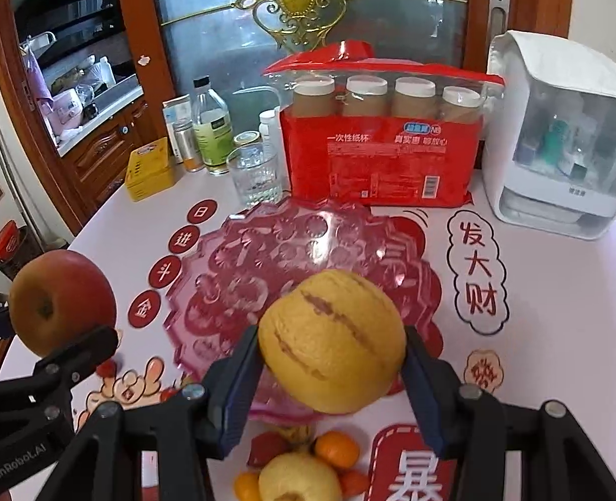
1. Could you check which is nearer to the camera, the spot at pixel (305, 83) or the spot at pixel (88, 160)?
The nearer one is the spot at pixel (305, 83).
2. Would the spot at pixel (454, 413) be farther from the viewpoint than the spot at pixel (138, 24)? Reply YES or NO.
NO
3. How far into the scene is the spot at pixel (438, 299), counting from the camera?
345 millimeters.
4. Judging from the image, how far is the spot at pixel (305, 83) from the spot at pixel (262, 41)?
Straight line: 242 millimeters.
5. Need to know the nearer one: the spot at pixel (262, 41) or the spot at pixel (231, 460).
The spot at pixel (231, 460).
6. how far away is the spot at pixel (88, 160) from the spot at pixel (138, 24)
960 millimeters
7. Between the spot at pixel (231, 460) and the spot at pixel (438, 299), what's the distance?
~298 millimeters
